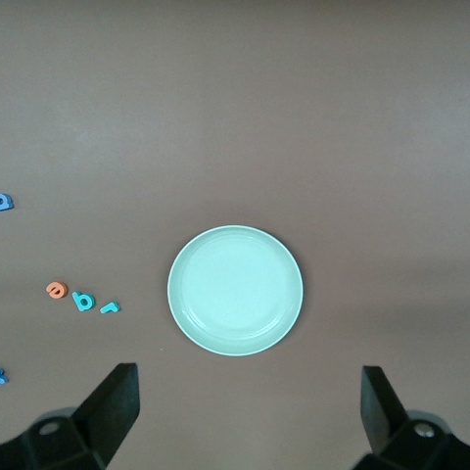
Teleop check — nudging the hand 28 centimetres forward, would it still be short of the blue plate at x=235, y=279? (yes/no)
yes

To get my fingers lined up with the blue plate, which way and how far do I move sideways? Measure in cm. Just the number. Count left as positive.
5.0

